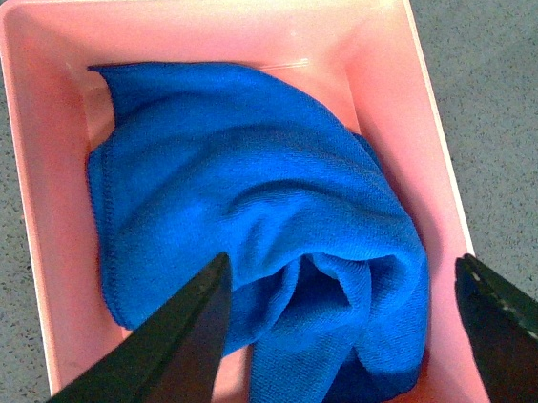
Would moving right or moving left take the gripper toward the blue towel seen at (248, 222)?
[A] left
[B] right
A
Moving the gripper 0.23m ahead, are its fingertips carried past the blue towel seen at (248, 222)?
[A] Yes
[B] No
A
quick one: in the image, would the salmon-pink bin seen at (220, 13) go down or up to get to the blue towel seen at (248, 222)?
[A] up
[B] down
B
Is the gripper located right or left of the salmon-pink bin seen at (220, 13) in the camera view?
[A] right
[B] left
A
